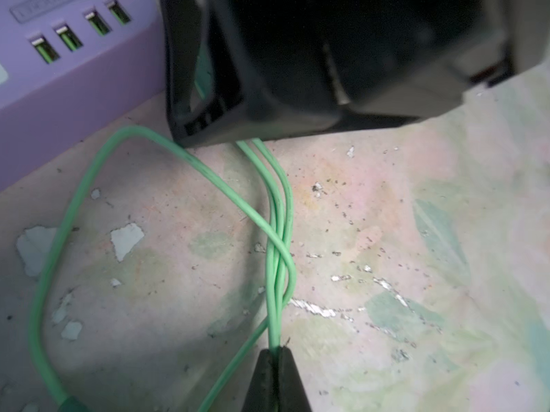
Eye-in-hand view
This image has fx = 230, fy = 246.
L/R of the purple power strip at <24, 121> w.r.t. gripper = Left
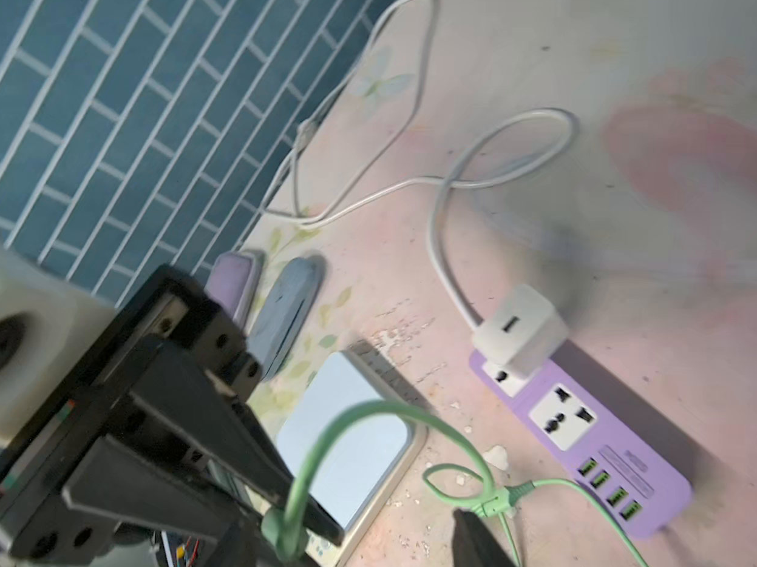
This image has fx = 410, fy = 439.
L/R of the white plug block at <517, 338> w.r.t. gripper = Right
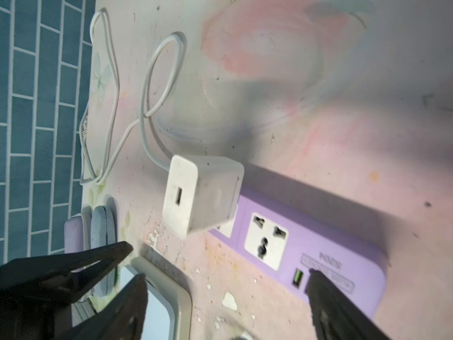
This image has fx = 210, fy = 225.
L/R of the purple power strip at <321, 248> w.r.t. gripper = Right
